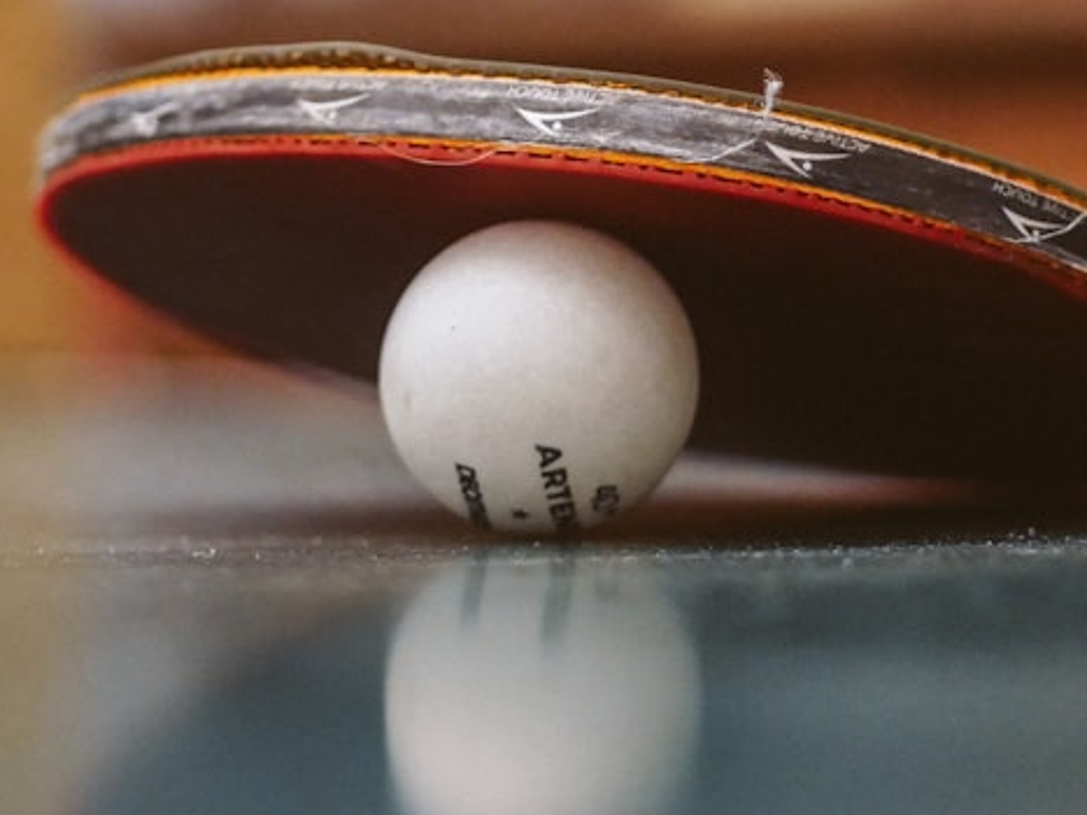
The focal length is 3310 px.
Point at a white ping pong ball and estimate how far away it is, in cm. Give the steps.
Location: (538, 378)
Edge pixels: (382, 357), (697, 399)
Size in pixels = √((697 - 382)² + (399 - 357)²) = 318 px
Actual size ≈ 3.9 cm
Depth = focal length × actual size / size in pixels = 3310 × 3.9 / 318 = 40.6 cm
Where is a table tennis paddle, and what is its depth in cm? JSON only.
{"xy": [960, 296], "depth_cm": 40.8}
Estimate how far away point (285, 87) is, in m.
0.398
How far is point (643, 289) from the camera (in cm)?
41.6
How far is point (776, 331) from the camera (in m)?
0.432
